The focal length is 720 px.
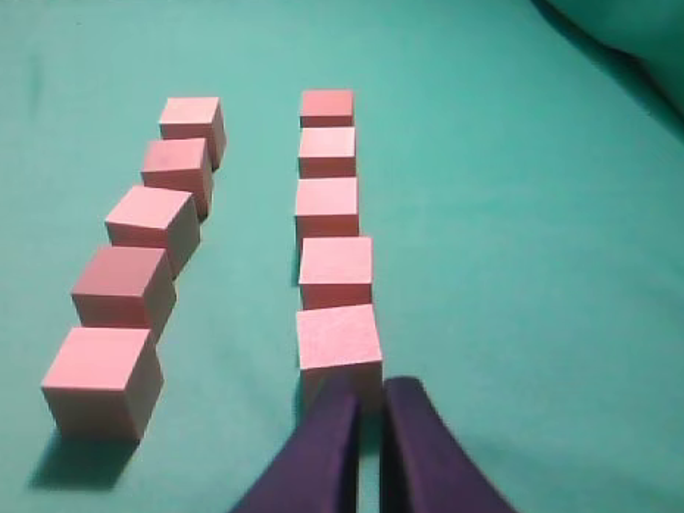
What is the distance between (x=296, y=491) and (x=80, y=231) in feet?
1.020

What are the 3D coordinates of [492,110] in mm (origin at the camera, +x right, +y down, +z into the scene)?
(95, -92, 448)

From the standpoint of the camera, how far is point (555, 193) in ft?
1.242

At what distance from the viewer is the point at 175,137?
0.404 meters

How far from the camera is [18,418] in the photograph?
0.924 feet

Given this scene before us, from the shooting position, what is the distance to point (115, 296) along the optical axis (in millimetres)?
290

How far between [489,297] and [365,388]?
8.5 centimetres

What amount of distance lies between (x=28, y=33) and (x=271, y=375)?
1.358 ft

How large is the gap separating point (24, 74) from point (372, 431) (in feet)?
1.264

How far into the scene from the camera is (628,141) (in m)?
0.414

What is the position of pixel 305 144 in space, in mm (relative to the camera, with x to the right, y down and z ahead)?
(-19, -59, 377)

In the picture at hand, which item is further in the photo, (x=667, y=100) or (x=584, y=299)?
(x=667, y=100)

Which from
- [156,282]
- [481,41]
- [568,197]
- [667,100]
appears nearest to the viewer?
[156,282]

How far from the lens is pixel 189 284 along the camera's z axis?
333mm

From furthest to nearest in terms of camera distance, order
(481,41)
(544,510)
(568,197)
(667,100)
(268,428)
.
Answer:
(481,41) → (667,100) → (568,197) → (268,428) → (544,510)

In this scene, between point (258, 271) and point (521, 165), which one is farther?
point (521, 165)

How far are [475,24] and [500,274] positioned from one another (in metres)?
0.294

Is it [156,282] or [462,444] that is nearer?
[462,444]

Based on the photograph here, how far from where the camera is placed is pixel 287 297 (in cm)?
32.4

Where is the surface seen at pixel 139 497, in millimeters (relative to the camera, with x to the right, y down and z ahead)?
(-68, 81, 255)

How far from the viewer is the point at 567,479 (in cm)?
25.1

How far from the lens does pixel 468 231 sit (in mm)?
356

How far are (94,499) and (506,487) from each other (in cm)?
14.0
